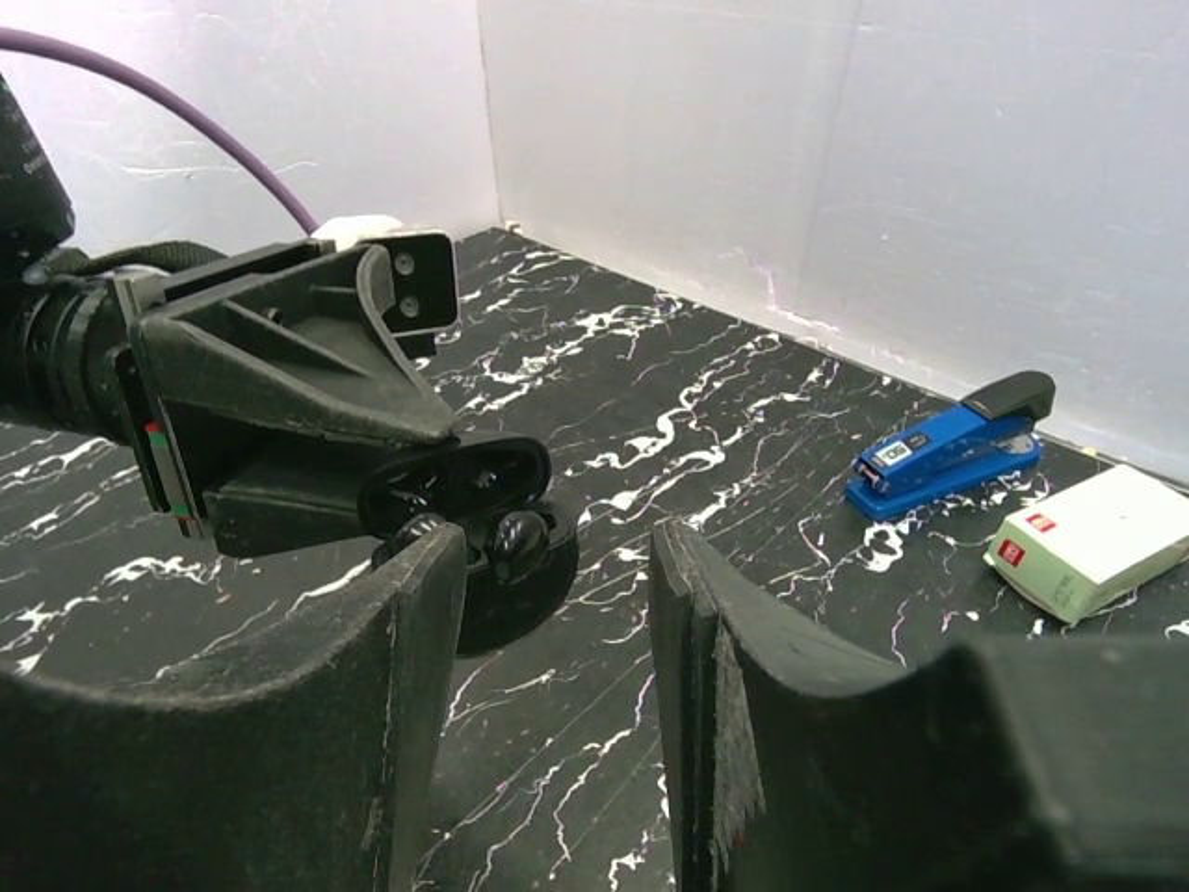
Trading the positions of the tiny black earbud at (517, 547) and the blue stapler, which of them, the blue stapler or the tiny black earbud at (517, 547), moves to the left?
the blue stapler
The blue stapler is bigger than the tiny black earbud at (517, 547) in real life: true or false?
true
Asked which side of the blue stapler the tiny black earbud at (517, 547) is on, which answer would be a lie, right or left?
right
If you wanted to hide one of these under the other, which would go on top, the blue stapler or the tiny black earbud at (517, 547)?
the blue stapler
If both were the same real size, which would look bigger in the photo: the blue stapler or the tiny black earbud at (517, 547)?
the tiny black earbud
